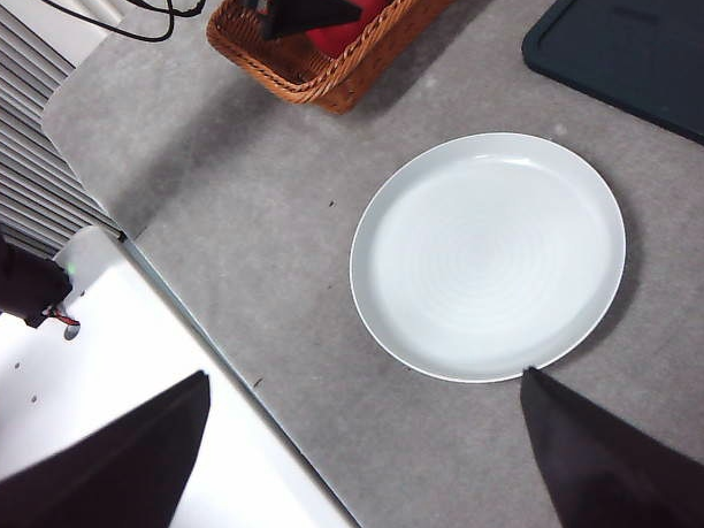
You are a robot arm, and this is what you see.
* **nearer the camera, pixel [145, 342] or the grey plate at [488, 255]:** the grey plate at [488, 255]
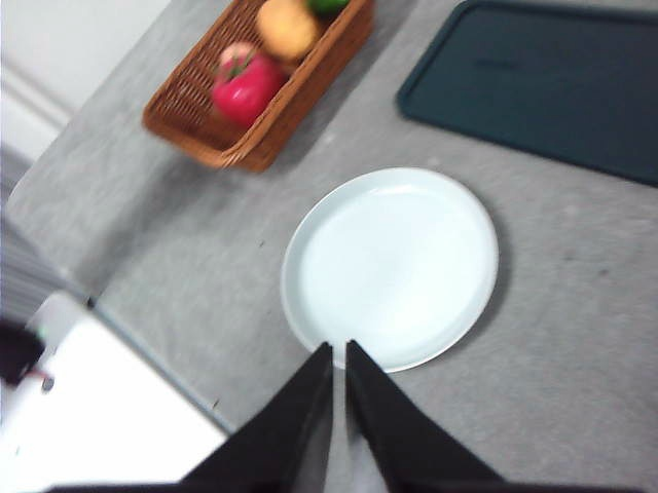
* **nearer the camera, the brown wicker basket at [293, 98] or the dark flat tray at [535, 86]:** the dark flat tray
